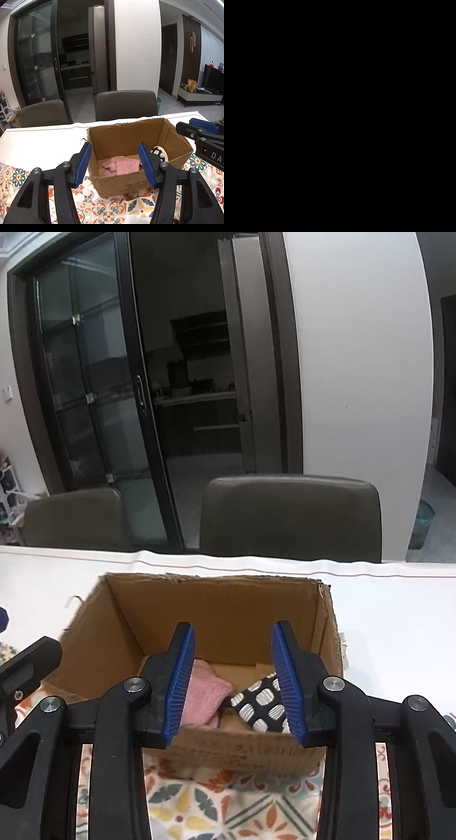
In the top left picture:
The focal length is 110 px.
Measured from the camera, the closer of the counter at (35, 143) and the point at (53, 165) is the point at (53, 165).
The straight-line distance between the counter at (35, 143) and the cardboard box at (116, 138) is 41.8 centimeters.
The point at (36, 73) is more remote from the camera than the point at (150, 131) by 84.3 centimeters.
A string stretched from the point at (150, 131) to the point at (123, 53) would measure 107.9 centimeters.
